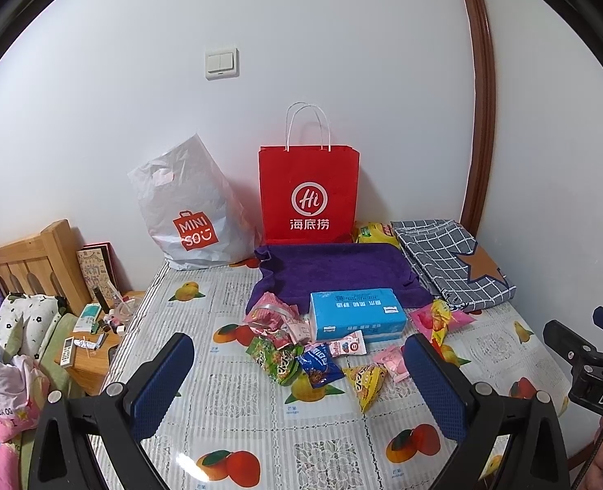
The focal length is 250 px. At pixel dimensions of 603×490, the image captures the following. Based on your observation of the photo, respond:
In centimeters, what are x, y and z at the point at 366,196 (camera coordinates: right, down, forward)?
(19.0, -14.6, 72.0)

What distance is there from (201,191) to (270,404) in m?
0.417

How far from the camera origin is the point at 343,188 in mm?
572

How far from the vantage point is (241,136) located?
60.9 cm

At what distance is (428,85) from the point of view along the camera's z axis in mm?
568

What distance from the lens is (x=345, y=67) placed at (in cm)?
54.4

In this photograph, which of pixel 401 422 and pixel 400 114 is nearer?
pixel 401 422

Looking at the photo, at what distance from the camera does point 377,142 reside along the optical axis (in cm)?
64.7

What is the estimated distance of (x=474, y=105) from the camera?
59.3cm

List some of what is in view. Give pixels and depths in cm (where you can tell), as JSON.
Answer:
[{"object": "wooden bedside stand", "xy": [94, 366]}, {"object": "checked cloth", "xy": [450, 258], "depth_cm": 59.7}, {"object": "red paper bag", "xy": [310, 194], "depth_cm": 57.8}, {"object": "purple towel", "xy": [336, 272], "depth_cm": 58.4}, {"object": "green packet", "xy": [277, 358], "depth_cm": 33.1}, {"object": "white plastic bag", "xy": [189, 217], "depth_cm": 52.2}]

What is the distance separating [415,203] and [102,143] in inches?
39.67

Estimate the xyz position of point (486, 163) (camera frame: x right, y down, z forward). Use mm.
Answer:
(605, -281, 633)

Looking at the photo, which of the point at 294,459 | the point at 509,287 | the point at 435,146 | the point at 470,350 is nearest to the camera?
the point at 294,459

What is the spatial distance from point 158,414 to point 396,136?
763mm

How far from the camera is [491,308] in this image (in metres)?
0.459

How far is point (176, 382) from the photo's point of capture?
81 millimetres

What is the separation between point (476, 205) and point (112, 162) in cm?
118.8

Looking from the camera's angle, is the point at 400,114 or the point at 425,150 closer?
the point at 400,114
